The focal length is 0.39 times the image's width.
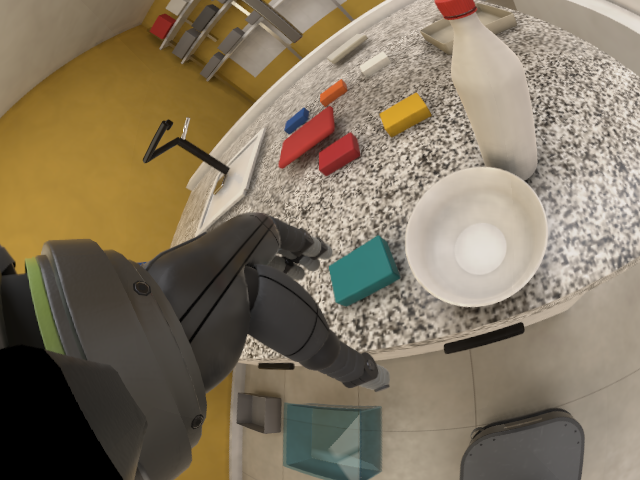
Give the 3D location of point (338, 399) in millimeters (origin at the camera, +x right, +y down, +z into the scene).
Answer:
(103, 892, 1181)

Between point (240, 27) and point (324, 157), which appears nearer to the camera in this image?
point (324, 157)

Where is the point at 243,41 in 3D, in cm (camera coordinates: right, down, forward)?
(-105.5, -273.7, 252.0)

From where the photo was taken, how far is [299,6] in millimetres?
2140

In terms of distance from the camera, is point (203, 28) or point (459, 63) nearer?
point (459, 63)

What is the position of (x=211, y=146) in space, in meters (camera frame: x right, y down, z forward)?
(-1.216, -1.048, 2.452)

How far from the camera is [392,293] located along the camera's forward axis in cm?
29.7

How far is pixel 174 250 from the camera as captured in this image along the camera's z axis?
6.8cm

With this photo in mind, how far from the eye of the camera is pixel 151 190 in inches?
68.93

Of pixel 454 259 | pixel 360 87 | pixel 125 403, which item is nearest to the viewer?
pixel 125 403

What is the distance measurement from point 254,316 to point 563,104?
452mm

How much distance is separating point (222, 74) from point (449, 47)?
371.0cm

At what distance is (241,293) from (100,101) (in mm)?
2839

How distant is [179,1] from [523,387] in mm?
4352

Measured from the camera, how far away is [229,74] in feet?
9.651

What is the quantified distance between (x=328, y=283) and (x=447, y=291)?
0.196 meters

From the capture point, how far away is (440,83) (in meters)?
0.388

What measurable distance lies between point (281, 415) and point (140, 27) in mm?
4852

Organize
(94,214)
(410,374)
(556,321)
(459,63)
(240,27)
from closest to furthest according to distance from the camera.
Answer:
(459,63), (556,321), (410,374), (94,214), (240,27)

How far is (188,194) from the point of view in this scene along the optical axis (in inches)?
80.66

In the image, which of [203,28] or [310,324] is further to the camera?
[203,28]

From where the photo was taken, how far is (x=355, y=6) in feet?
6.977

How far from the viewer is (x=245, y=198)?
31.17 inches
